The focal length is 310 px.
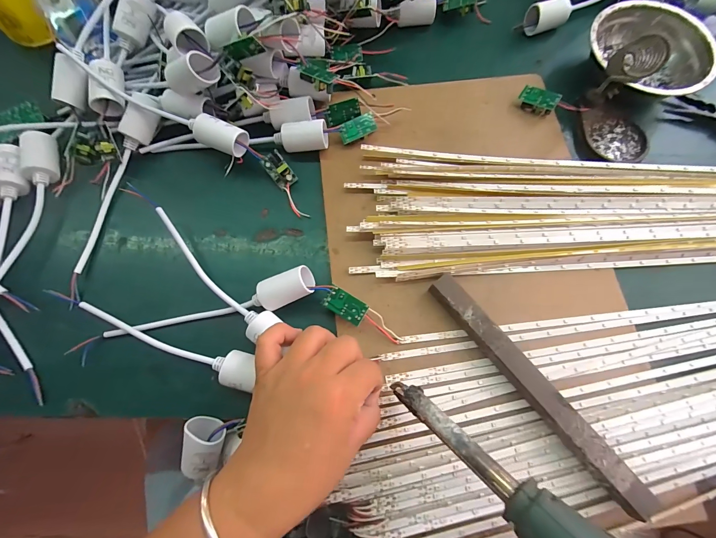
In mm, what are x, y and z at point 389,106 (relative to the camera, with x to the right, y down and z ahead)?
(33, -170, 325)

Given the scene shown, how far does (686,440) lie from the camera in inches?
9.74

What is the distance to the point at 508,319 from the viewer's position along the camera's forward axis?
0.280m

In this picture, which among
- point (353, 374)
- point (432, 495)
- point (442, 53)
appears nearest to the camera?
point (353, 374)

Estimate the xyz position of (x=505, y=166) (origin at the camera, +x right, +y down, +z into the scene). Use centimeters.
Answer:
(14.7, -10.1, 30.9)

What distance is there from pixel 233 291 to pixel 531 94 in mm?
370

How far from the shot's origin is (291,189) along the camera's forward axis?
31.6 centimetres

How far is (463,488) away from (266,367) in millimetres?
177

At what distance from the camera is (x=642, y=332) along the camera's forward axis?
0.909 feet

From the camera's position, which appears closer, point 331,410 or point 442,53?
point 331,410

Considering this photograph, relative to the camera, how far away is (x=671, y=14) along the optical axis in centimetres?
33.7

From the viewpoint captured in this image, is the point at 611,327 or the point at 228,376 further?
the point at 611,327

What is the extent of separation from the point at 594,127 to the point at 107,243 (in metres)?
0.518

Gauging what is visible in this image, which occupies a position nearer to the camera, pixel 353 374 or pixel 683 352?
pixel 353 374

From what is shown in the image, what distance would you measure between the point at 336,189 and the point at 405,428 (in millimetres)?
226

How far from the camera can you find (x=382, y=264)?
28.9 centimetres

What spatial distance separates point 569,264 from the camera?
0.294 meters

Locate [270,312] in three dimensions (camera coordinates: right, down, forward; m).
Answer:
(-0.075, 0.037, 0.265)

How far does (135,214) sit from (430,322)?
0.304m

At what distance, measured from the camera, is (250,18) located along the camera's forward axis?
0.904 feet

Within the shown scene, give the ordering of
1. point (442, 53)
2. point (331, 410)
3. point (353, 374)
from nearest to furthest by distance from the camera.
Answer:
point (331, 410)
point (353, 374)
point (442, 53)

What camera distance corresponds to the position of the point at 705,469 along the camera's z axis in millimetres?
244
